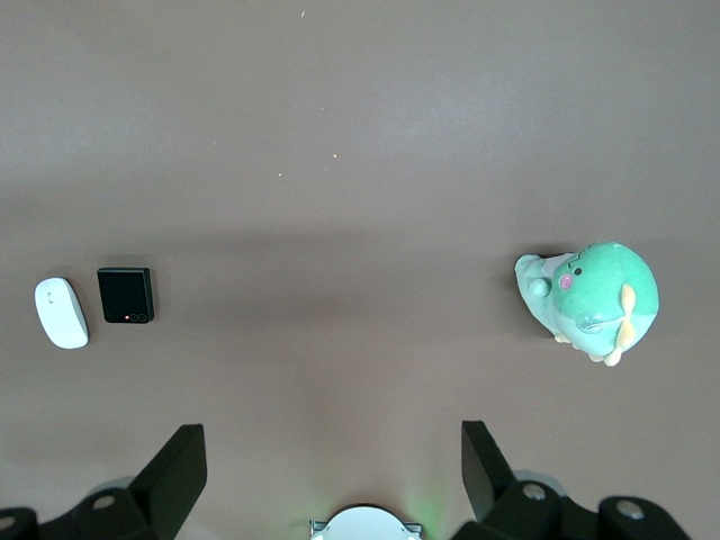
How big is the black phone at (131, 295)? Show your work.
Actual span ≈ 7.7 cm
Endpoints: (100, 295), (151, 295)
Span in the image = 151 - 100 = 51 px
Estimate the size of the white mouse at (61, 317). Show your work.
Actual span ≈ 11.0 cm
Endpoints: (49, 279), (71, 348)
Span in the image = √((71 - 49)² + (348 - 279)²) = 72 px
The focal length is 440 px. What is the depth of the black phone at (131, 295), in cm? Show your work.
Distance = focal length · actual span / span in the image = 440 · 7.7 / 51 = 66.4 cm
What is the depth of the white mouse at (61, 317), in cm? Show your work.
Distance = focal length · actual span / span in the image = 440 · 11.0 / 72 = 67.2 cm
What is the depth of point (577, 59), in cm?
54.3
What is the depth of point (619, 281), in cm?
43.6
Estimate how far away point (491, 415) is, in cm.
66.8
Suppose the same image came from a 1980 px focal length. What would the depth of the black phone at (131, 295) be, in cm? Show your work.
Distance = focal length · actual span / span in the image = 1980 · 7.7 / 51 = 298.9 cm
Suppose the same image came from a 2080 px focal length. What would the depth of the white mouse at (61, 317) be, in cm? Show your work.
Distance = focal length · actual span / span in the image = 2080 · 11.0 / 72 = 317.8 cm
